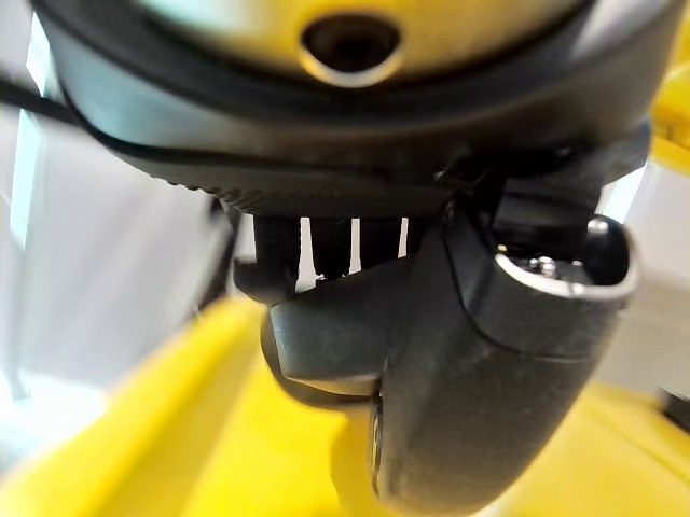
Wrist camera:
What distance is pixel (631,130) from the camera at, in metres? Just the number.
0.053
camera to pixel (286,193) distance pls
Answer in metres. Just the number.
0.068
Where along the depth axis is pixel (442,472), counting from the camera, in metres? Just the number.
0.074
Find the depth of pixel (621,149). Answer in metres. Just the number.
0.054
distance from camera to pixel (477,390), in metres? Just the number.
0.063
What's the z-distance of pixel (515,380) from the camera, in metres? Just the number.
0.060
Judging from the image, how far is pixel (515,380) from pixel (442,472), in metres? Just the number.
0.031
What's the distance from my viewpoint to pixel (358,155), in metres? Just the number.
0.054
